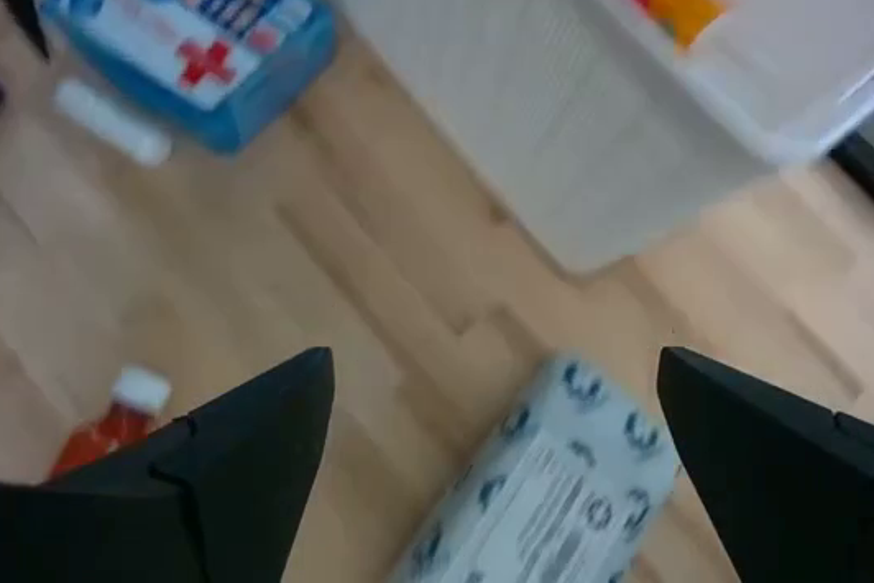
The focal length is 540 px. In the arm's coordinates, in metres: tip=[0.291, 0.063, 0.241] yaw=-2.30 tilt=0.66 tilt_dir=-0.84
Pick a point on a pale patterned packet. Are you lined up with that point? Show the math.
Pale patterned packet: pixel (554, 475)
Where the gripper would land if it went straight down: (439, 427)
Offset right in the image ~ 0.064 m
Offset up in the image ~ -0.028 m
Image right, in the arm's axes = (cos(yaw), sin(yaw)) = (cos(-2.30), sin(-2.30)) = (-0.666, -0.746)
Image up, in the arm's axes = (-sin(yaw), cos(yaw)) = (0.746, -0.666)
Move = offset right * image right + offset up * image up = 0.064 * (-0.666, -0.746) + (-0.028) * (0.746, -0.666) = (-0.064, -0.029) m
Goal = tip + move = (0.291, 0.063) + (-0.064, -0.029) = (0.227, 0.034) m
Distance to move = sqrt((-0.064)**2 + (-0.029)**2) = 0.070 m
Lined up (within 0.02 m)? 0.070 >= 0.02, so no
